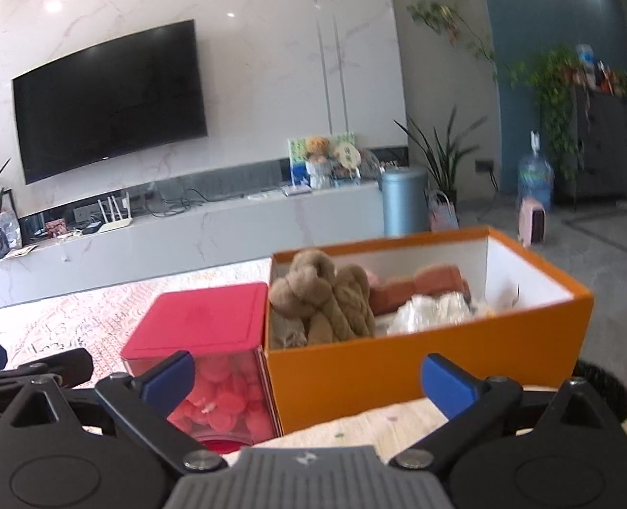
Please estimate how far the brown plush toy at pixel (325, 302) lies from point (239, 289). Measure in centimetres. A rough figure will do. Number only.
8
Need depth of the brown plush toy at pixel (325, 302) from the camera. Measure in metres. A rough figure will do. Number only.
0.31
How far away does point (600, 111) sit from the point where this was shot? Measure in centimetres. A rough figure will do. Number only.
193
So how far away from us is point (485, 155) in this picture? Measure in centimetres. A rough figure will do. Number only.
222
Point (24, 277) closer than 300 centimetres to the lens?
Yes.
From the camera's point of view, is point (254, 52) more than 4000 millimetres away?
No.
